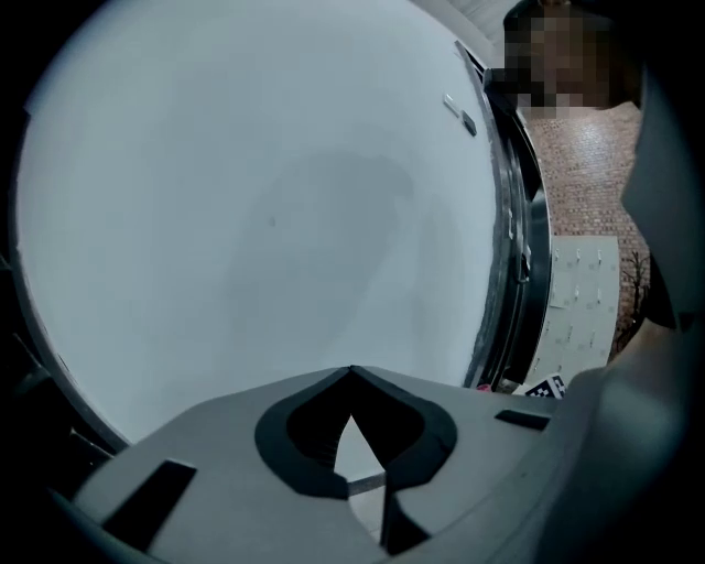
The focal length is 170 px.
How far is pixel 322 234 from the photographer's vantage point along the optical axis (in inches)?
9.52

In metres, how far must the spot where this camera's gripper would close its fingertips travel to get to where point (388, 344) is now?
0.215

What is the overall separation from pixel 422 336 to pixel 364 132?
43.6 cm

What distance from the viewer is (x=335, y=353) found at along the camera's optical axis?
0.852 ft

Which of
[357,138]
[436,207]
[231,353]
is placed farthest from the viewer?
[436,207]

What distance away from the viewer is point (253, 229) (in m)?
0.205

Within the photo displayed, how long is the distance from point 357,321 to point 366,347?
0.056 metres

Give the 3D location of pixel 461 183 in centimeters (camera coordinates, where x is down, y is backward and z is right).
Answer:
(-26.0, -37.9, 30.5)

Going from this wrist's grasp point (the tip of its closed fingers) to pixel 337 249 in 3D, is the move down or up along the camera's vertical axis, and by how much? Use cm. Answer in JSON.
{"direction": "up", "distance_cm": 9.5}

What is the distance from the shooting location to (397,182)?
29.2 centimetres

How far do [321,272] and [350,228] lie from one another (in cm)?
8.5

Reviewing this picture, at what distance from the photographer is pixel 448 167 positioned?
1.171ft

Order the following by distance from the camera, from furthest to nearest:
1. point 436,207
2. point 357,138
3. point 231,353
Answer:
point 436,207, point 357,138, point 231,353

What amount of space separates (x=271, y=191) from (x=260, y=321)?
18.6cm

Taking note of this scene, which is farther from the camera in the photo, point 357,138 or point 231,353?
point 357,138

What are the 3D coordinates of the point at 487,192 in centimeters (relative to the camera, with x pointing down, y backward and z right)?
(-29.4, -44.7, 47.4)

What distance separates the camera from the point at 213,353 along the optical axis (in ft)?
0.614

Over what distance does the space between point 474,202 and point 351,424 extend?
2.145 ft

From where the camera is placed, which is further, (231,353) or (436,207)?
(436,207)

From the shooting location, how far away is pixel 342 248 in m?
0.255

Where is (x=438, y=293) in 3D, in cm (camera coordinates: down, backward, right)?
(3.9, -35.0, 19.8)

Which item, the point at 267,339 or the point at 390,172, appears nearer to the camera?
the point at 267,339

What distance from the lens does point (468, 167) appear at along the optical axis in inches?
15.70

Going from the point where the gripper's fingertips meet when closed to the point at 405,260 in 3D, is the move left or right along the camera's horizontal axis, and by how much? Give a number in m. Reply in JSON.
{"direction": "right", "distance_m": 0.095}

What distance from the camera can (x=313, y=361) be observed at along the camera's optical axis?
246 mm

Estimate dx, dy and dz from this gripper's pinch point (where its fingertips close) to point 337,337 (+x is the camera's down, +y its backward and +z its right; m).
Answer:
(0.046, -0.150, -0.030)

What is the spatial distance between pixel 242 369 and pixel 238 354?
2.7 cm
